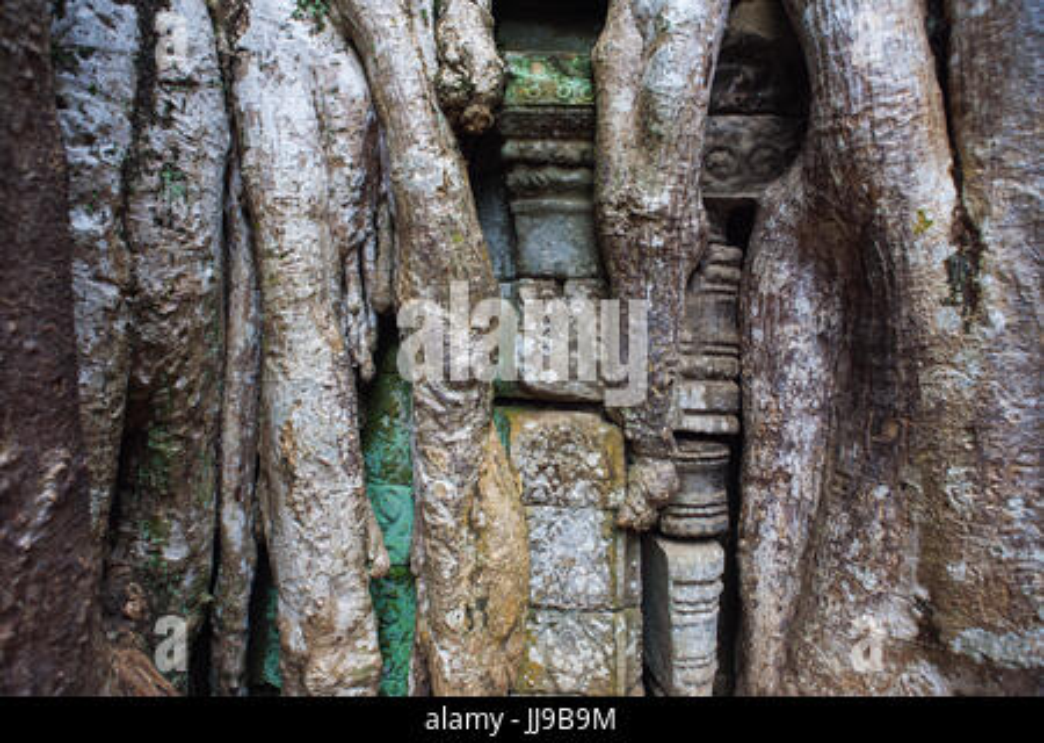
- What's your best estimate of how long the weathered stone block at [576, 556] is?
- 2.2 feet
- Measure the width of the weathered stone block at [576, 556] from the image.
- 0.9 feet
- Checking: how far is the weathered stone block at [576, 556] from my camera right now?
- 5.4 feet
